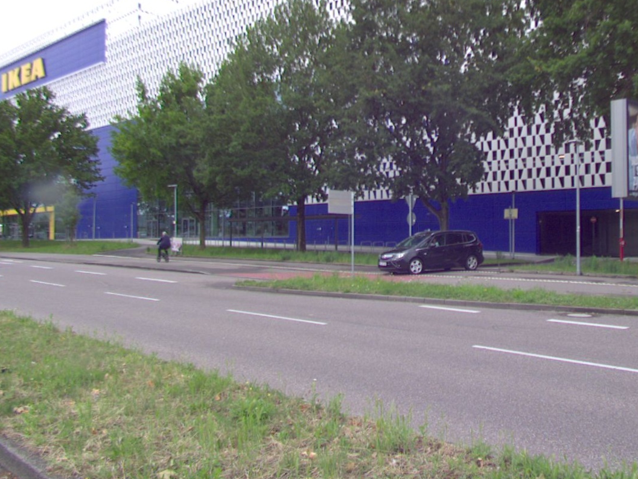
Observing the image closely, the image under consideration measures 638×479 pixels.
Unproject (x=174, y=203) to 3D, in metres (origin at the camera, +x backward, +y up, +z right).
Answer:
(-48.90, 2.73, -11.10)

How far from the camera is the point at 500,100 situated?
2669cm

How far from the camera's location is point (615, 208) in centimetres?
3709

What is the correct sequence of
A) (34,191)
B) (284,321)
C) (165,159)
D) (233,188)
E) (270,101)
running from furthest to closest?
(34,191)
(165,159)
(233,188)
(270,101)
(284,321)

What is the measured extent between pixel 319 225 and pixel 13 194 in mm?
31525

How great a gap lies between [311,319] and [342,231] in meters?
43.8

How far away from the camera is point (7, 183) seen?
191 feet

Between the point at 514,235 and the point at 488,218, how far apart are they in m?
2.50

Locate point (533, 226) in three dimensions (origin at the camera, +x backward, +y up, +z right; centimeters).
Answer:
(-4139, 89, 1529)

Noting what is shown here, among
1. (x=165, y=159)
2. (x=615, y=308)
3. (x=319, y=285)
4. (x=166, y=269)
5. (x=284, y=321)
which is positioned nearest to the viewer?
(x=284, y=321)

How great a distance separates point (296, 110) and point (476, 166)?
10.8m

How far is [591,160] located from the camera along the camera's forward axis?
126 ft

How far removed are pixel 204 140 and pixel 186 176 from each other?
387 inches

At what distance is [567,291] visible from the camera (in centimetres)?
1540

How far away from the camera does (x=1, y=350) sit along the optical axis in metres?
7.36

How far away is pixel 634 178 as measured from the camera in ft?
54.5

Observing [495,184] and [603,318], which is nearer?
[603,318]

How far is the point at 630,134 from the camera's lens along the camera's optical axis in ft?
54.3

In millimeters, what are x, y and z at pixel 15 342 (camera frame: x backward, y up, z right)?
(-7945, -1205, -3630)

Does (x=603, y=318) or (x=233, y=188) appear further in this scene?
(x=233, y=188)

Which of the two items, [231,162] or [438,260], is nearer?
[438,260]

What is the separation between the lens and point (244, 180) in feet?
137

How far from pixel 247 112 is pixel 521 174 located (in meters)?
20.0
